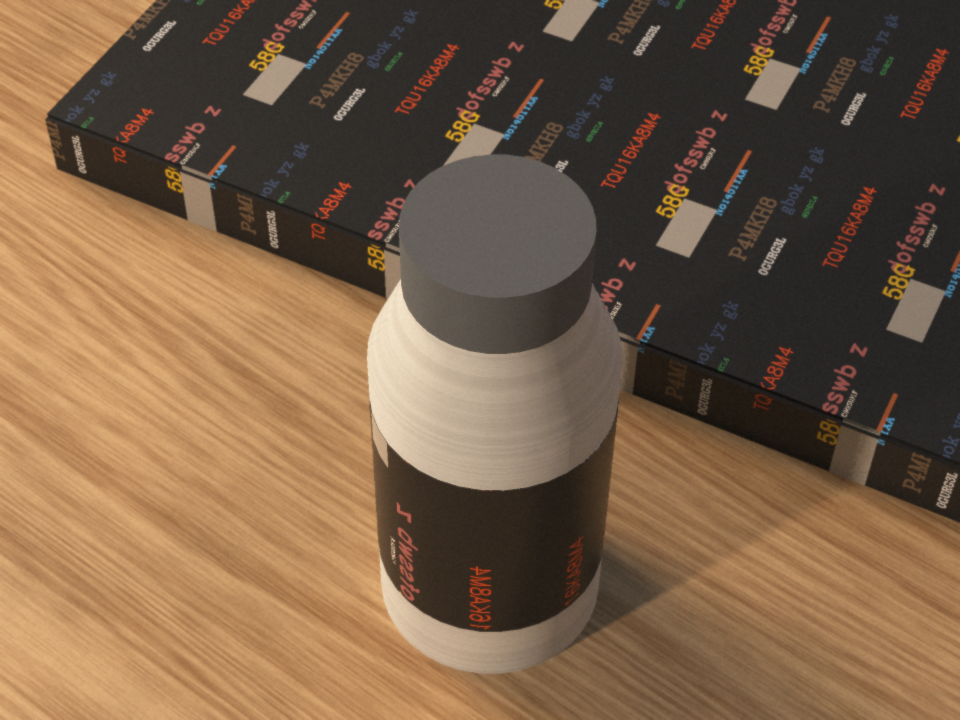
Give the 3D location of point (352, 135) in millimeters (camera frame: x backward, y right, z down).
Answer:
(-409, -28, -50)

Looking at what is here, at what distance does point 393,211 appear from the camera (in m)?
0.394

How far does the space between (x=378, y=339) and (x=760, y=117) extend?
15.0 cm

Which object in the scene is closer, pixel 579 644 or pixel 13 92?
pixel 579 644

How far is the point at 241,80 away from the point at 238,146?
2.2 centimetres

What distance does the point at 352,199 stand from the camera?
396 millimetres

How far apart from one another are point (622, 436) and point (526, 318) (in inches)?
4.26

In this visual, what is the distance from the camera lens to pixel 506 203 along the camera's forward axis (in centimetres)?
28.1

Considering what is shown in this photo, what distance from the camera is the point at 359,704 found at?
1.105ft

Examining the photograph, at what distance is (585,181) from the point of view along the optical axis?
1.312 ft

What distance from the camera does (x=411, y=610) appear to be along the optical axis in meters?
0.335

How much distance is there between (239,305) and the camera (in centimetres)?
39.9

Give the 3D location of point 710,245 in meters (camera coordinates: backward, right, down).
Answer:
(-0.388, 0.049, -0.024)

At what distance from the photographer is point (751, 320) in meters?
0.375

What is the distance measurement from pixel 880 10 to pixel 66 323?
204mm

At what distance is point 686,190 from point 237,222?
0.325 feet

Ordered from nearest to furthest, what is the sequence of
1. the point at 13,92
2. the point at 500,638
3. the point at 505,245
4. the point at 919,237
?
1. the point at 505,245
2. the point at 500,638
3. the point at 919,237
4. the point at 13,92

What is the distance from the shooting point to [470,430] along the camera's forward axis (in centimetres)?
28.7

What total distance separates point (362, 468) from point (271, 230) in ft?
0.207

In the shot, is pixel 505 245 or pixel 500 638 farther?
pixel 500 638

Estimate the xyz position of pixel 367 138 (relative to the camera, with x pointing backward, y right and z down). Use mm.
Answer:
(-408, -25, -49)

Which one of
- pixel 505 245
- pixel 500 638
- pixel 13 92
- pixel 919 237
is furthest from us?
pixel 13 92
